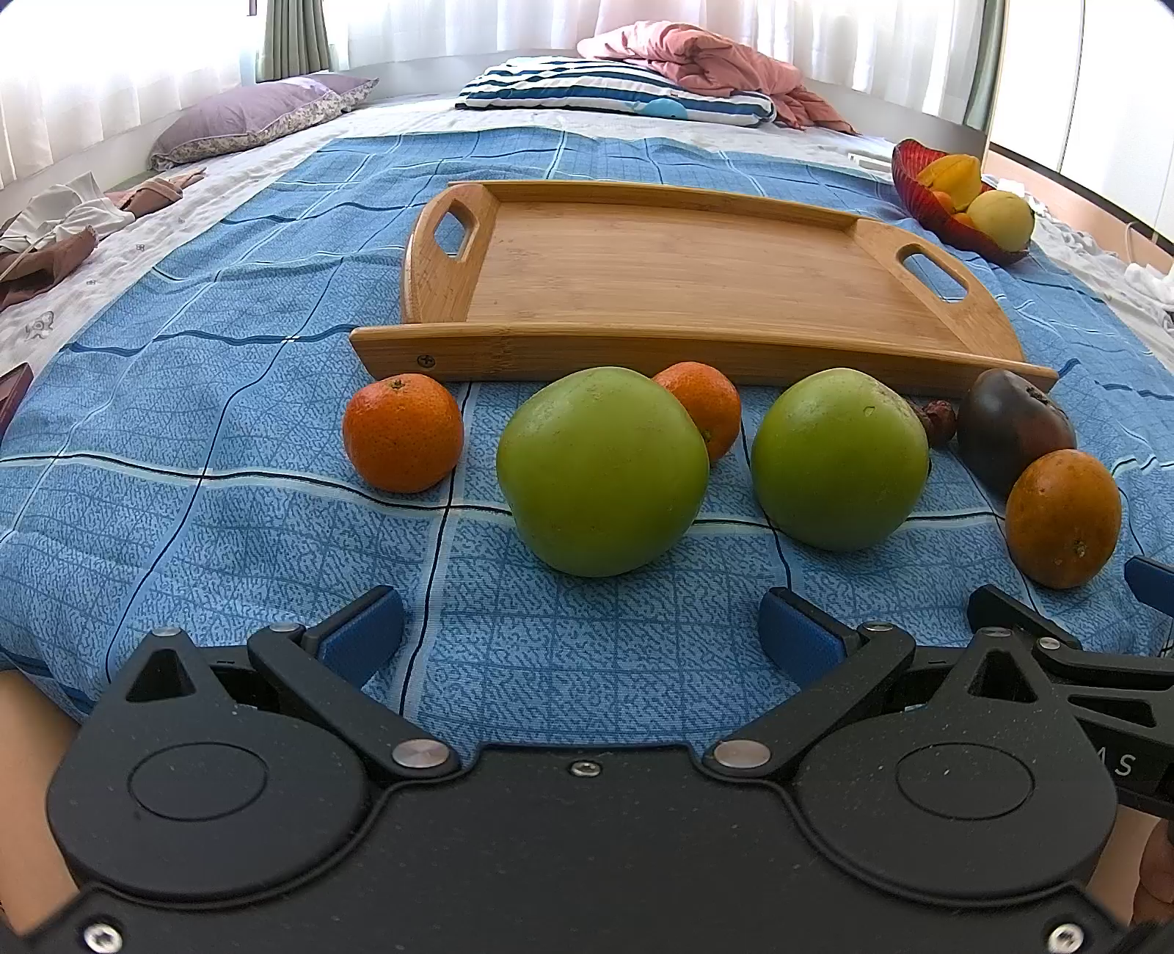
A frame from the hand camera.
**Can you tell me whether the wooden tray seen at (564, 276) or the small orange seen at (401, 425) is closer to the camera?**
the small orange

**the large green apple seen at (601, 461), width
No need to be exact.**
~0.05 m

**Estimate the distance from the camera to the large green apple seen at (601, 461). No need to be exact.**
~0.13 m

